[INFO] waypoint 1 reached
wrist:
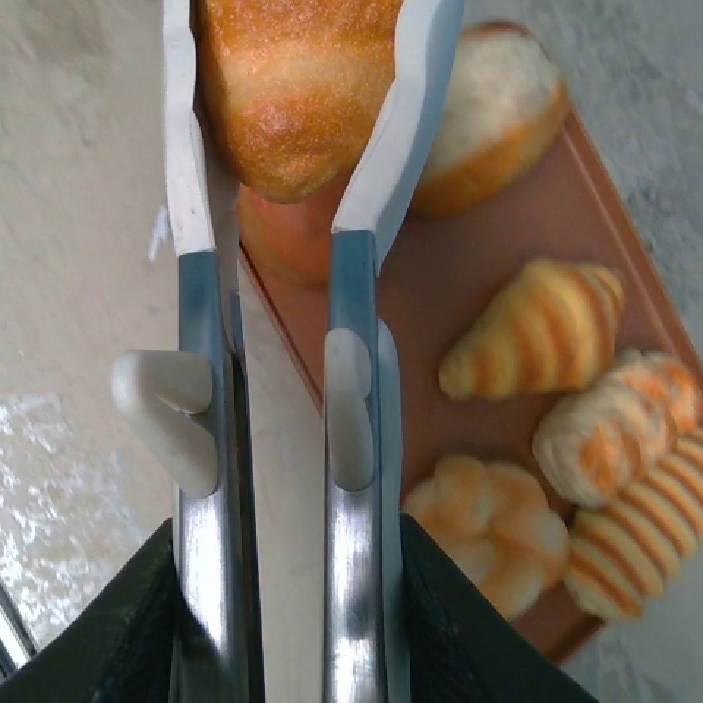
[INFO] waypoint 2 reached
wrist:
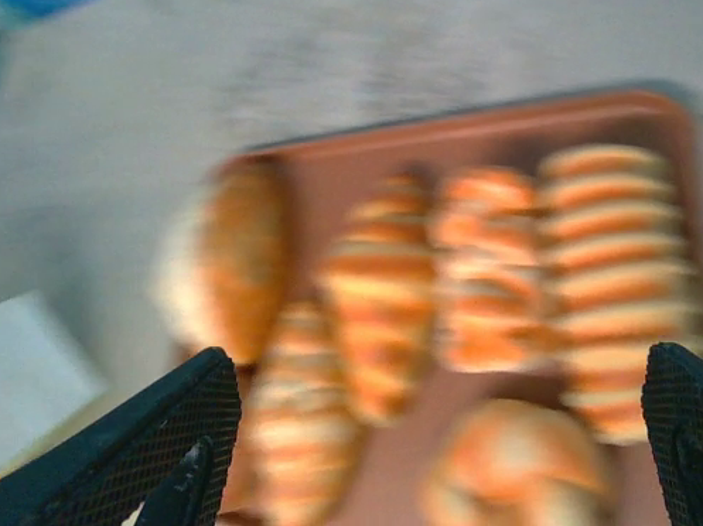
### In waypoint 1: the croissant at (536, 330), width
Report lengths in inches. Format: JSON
{"estimate_in": 3.4}

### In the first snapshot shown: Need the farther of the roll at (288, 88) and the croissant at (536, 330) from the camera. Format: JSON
{"estimate": "croissant"}

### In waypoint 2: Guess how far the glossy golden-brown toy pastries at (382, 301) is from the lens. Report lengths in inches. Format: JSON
{"estimate_in": 12.5}

